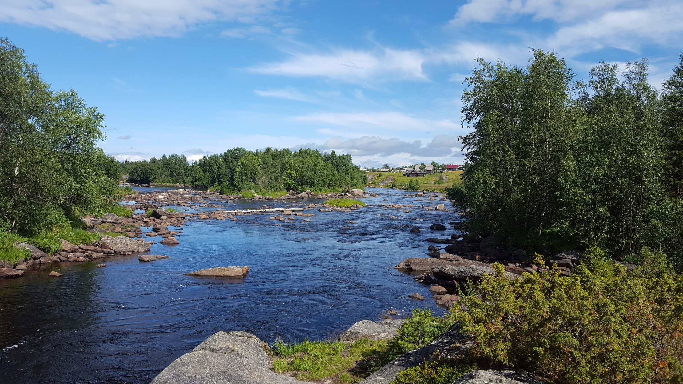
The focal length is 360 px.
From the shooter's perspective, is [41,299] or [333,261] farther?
[333,261]

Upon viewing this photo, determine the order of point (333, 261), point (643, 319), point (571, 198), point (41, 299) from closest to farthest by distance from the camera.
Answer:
point (643, 319) → point (41, 299) → point (571, 198) → point (333, 261)

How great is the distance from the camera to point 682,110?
34.5m

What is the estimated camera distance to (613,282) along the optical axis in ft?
32.0

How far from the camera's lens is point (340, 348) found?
14781mm

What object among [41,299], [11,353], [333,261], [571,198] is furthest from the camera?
[333,261]

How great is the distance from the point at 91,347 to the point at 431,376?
1595cm

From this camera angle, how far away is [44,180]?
1177 inches

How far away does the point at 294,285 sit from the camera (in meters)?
26.5

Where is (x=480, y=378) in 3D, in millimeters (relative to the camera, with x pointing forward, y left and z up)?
(7418, -2873, -3863)

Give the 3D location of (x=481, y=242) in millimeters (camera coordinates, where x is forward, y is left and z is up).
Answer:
(39062, -15275, -5460)

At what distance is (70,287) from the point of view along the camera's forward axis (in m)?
25.2

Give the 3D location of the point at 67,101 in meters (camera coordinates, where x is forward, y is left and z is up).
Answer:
(38.31, 29.29, 9.67)

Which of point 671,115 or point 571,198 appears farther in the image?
point 671,115

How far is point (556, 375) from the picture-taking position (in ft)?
25.1

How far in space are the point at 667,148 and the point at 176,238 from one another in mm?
52687

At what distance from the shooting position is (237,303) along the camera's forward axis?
22.4 metres

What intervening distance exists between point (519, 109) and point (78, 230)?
48511 mm

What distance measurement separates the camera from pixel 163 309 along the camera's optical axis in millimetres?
21391

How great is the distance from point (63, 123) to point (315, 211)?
47.6 m

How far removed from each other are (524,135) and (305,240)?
27174mm

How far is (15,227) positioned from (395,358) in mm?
36036

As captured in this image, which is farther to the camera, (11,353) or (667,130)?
(667,130)
